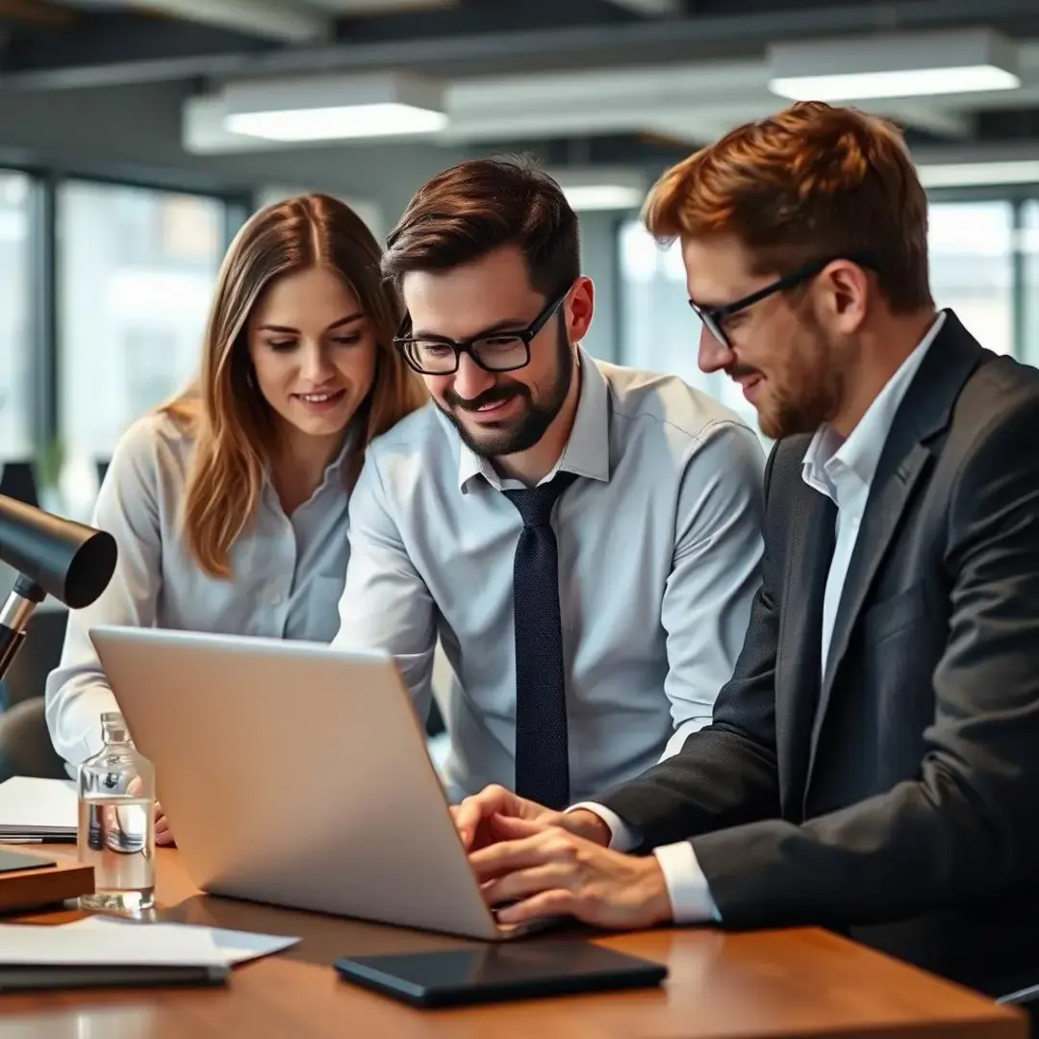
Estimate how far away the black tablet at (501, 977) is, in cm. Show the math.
Opposite edges: (358, 986), (645, 959)
Actual size ≈ 23.7 cm
Size in the image = √((645 - 358)² + (986 - 959)²) = 288 px
Focal length ≈ 1770 px
Distance = focal length · actual size / size in the image = 1770 · 23.7 / 288 = 145.7 cm
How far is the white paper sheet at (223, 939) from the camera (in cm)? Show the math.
Opposite edges: (73, 923), (286, 950)
Actual size ≈ 19.5 cm
Size in the image = √((286 - 73)² + (950 - 923)²) = 215 px
Distance = focal length · actual size / size in the image = 1770 · 19.5 / 215 = 160.5 cm
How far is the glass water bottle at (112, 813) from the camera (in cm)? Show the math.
Opposite edges: (117, 712), (115, 912)
Actual size ≈ 20.0 cm
Size in the image = √((117 - 115)² + (912 - 712)²) = 200 px
Distance = focal length · actual size / size in the image = 1770 · 20.0 / 200 = 177.0 cm
